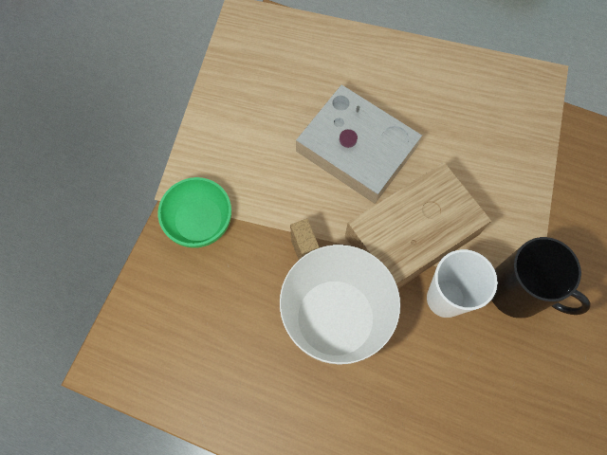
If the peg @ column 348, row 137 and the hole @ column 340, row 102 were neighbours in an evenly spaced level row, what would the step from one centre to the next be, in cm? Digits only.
6.3
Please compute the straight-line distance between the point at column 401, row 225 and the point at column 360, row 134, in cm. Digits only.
16.2
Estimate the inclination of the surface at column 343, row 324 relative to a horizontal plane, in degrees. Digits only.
0
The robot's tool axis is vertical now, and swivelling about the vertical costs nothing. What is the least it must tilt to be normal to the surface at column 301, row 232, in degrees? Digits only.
1
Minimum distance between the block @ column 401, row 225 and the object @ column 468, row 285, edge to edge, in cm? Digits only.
1.5
